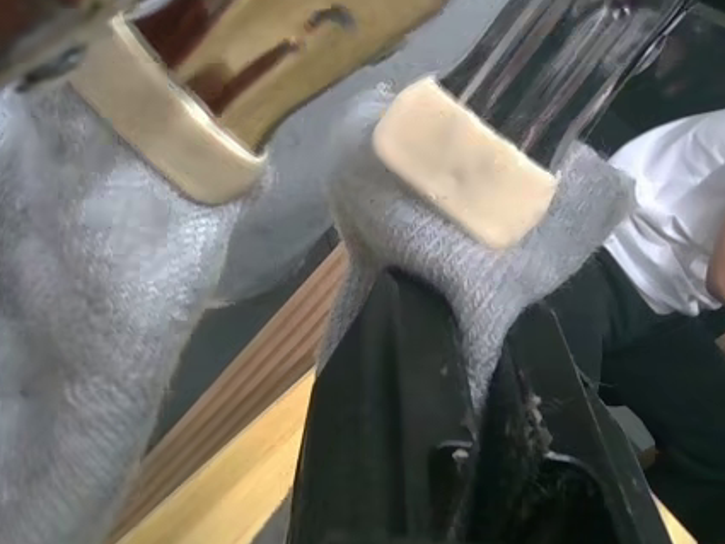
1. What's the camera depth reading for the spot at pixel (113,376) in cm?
The distance from the camera to the spot at pixel (113,376) is 10.1cm.
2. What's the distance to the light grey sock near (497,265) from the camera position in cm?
The scene depth at the light grey sock near (497,265) is 7.3cm.
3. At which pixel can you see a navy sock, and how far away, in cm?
I can't answer that: there isn't a navy sock in the photo.
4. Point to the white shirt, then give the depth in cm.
(719,212), 89.0cm
